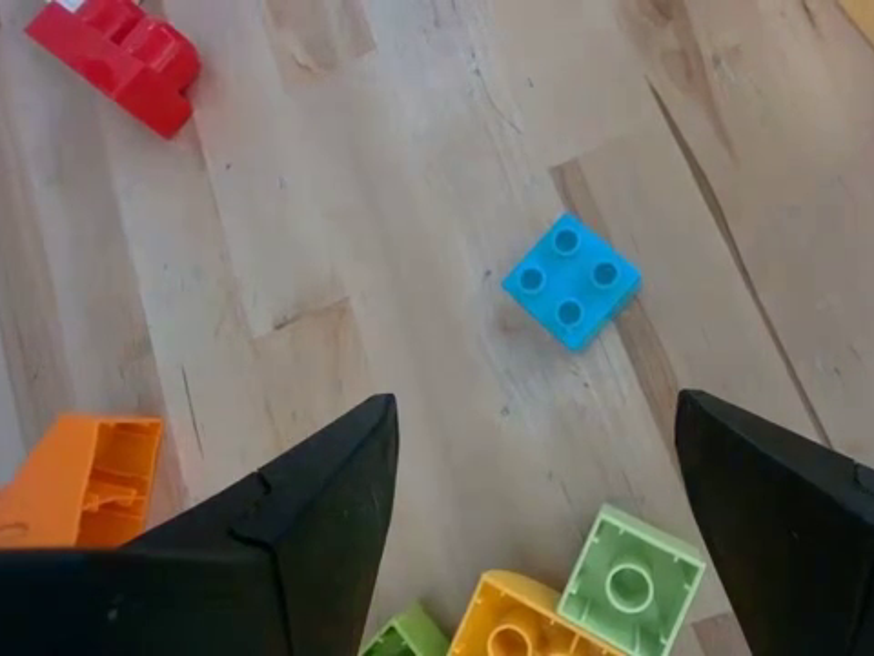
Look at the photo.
Using only one horizontal arrow key, which one, right or left, walks a crosshair from the orange block at pixel <71, 502> onto the blue block at pixel <574, 283>? Answer: right
A scanner reads this picture one horizontal line at a time, beginning with the bottom line. Which of the green block at pixel <630, 591> or the blue block at pixel <574, 283> does it reach first? Answer: the green block
In top-left-origin pixel coordinates, would checking whether the y of the blue block at pixel <574, 283> is below the y of the orange block at pixel <71, 502> numerically return true? Answer: yes
Counting items across the picture from one side, which side, right or left, should you count from for the orange block at pixel <71, 502> to be counted after the blue block at pixel <574, 283>? Answer: right
